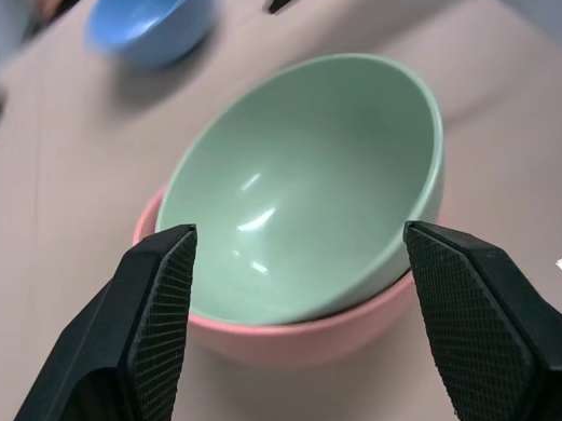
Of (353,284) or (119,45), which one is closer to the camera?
(353,284)

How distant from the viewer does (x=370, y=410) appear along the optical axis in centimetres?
18.6

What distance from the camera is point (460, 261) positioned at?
7.7 cm

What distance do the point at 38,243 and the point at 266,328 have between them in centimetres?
29.4

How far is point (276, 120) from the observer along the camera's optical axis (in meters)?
0.226

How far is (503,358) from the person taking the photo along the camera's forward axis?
0.064 m

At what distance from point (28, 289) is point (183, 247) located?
308mm

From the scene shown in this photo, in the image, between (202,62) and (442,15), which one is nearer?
(442,15)

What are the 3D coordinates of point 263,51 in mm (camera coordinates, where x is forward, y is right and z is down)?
(330, -14, -125)

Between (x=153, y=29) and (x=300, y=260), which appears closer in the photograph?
(x=300, y=260)

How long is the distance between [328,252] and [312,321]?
7.6cm

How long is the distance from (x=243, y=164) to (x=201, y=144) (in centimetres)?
2.5

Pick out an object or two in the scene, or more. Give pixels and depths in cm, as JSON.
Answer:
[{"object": "round mint-green bowl", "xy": [304, 187], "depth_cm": 23.0}, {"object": "round sky-blue bowl", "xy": [149, 5], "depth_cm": 42.7}, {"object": "round salmon-pink bowl", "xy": [273, 334], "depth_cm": 13.9}]

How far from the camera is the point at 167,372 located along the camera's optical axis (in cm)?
7.2

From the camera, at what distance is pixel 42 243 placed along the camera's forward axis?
13.75 inches

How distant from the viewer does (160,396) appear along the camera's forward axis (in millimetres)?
68

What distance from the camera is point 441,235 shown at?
0.087m

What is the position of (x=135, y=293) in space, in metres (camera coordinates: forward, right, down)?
(0.067, -0.023, 0.013)
